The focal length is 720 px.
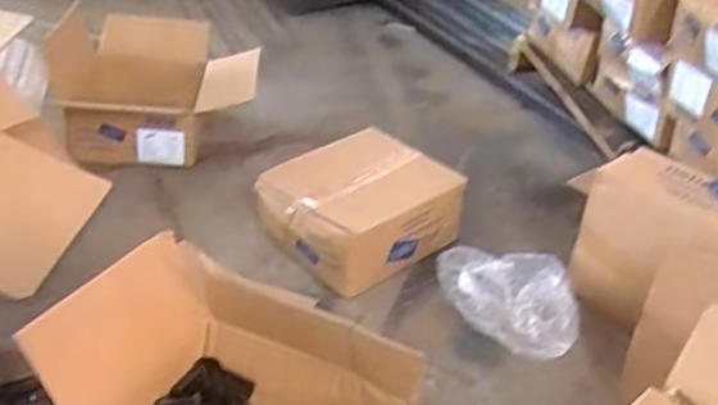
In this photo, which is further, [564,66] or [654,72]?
[564,66]

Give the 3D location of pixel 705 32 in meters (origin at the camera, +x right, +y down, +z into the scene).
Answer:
(0.670, -0.328, 1.385)

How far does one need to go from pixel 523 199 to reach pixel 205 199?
29.39 inches

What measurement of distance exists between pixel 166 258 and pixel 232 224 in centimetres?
58.9

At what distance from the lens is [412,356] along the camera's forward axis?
84.1 cm

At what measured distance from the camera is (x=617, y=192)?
1.237 m

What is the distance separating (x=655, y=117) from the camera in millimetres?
1684

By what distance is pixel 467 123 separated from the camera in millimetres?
2023

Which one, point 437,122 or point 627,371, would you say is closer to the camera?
point 627,371

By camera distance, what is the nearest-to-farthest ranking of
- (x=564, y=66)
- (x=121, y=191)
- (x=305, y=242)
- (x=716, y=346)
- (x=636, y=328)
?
(x=716, y=346) < (x=636, y=328) < (x=305, y=242) < (x=121, y=191) < (x=564, y=66)

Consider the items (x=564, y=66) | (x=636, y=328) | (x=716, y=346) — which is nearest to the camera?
(x=716, y=346)

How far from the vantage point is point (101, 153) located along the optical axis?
1.579m

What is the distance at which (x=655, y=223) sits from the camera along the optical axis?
1155 mm

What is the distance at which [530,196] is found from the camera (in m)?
1.724

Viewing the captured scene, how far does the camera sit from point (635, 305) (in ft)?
3.909

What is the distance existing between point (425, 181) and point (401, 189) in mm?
54

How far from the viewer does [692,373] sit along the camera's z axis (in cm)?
99.6

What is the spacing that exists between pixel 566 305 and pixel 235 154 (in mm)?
863

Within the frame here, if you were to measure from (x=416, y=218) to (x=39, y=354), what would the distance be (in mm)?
735

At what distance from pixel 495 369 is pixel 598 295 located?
23.9 centimetres

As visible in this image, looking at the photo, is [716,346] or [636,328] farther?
[636,328]

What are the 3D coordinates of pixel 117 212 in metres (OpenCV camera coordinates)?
(-0.496, 0.020, 1.471)

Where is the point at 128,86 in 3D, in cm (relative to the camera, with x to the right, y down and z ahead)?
(-55.5, -28.0, 173.0)
